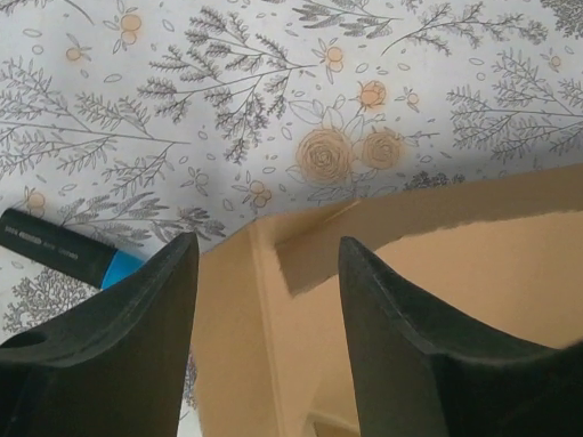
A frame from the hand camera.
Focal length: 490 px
Depth of the blue-capped marker from the viewer (metres)? A rough figure will do. Just the number.
0.30
How far ahead of the fingertips is the box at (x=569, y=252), measured along the gripper's pointing direction (metres)? A rough figure will do. Just the number.
0.09
Lateral offset, tool tip to the blue-capped marker (metres)? A rough figure will do. Just the number. Use signs: + is right.
-0.13
how far left or right do the fingers have to go to be in line with the box
In metres, please. A rough figure will do. Just the number. Positive means right.
0.20
